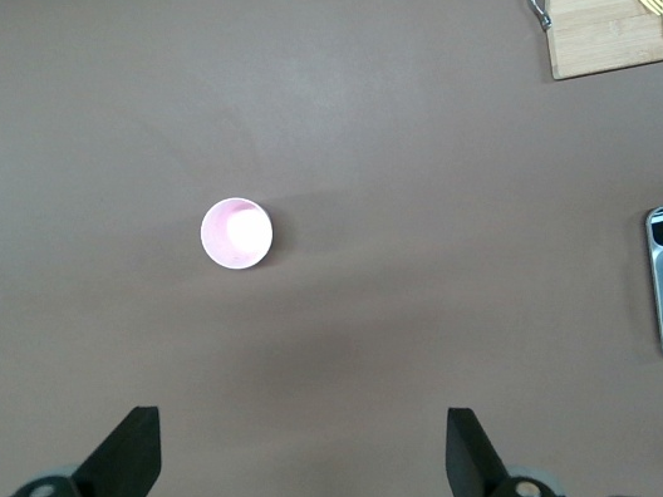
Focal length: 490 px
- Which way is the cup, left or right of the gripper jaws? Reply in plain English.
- Left!
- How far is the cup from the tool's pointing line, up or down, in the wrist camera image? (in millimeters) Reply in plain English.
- 26 mm up.
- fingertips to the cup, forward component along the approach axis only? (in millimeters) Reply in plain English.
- About 435 mm, forward only.
